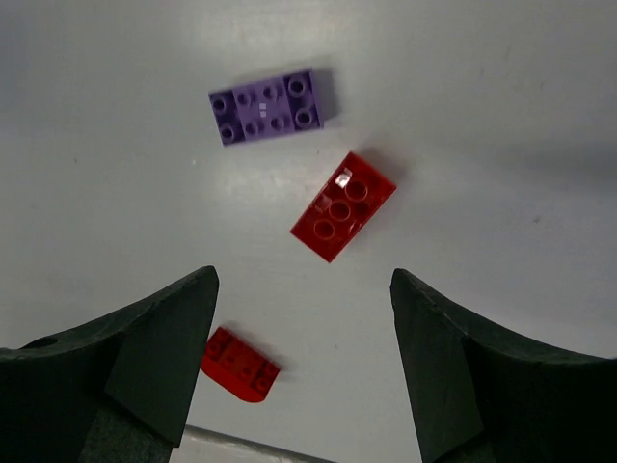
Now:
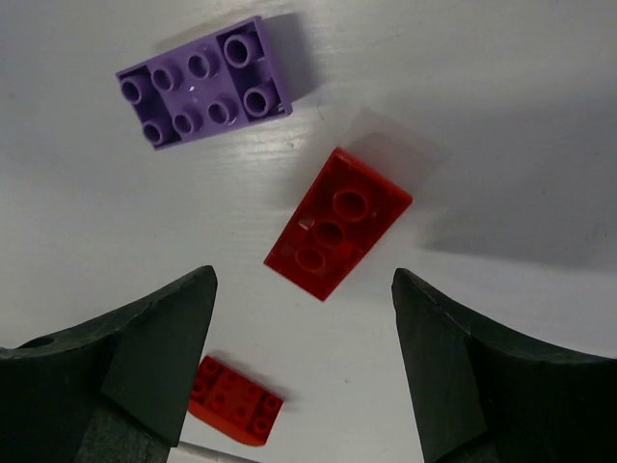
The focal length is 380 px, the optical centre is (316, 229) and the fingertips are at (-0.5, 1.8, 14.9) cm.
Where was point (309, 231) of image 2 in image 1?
[326, 208]
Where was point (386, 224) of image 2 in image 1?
[378, 204]
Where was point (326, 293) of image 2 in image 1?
[332, 256]
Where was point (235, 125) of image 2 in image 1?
[286, 132]
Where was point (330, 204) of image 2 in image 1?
[342, 189]
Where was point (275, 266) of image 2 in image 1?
[297, 235]
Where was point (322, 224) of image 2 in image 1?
[335, 203]
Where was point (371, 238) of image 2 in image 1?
[368, 214]
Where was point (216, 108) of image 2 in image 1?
[275, 120]
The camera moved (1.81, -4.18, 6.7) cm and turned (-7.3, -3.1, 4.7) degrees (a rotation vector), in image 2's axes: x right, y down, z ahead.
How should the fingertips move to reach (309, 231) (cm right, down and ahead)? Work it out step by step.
In image 1: (326, 208)
Lens distortion: small
With the camera's turn undone = (326, 208) rotated by (7.3, 3.1, -4.7) degrees = (343, 157)
Shift in y = 157 - 231 = -74 px
Pixels from centre = 157 - 229 = -72 px
Depth = (focal length * move down - pixels from centre * move ahead) / shift = (380 * (-4.18) - (-72) * 6.7) / (-74) = (-1588.4 - (-482.4)) / (-74) = -1106 / (-74) = 14.9 cm
Right of the camera = (x - centre x) * depth / focal length = (309 - 316) * 14.9 / 380 = -0.3 cm
Down from the camera = (y - centre y) * depth / focal length = (231 - 229) * 14.9 / 380 = 0.1 cm
From the fingertips = (right, down, depth) - fingertips = (-0.3, 0.1, 14.9) - (-0.5, 1.8, 14.9) = (0.2, -1.7, 0.0) cm
Would the fingertips close on that exact spot? maybe
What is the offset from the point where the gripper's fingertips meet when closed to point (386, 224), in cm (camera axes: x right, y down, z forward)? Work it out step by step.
In image 1: (378, 204)
Lens distortion: small
With the camera's turn undone = (378, 204) rotated by (7.3, 3.1, -4.7) degrees = (396, 148)
Shift in y = 148 - 224 = -76 px
Pixels from centre = 148 - 229 = -81 px
Depth = (focal length * move down - pixels from centre * move ahead) / shift = (380 * (-4.18) - (-81) * 6.7) / (-76) = (-1588.4 - (-542.7)) / (-76) = -1045.7 / (-76) = 13.8 cm
Right of the camera = (x - centre x) * depth / focal length = (386 - 316) * 13.8 / 380 = 2.5 cm
Down from the camera = (y - centre y) * depth / focal length = (224 - 229) * 13.8 / 380 = -0.2 cm
From the fingertips = (right, down, depth) - fingertips = (2.5, -0.2, 13.8) - (-0.5, 1.8, 14.9) = (3.0, -2.0, -1.1) cm
Would the fingertips close on that exact spot? no
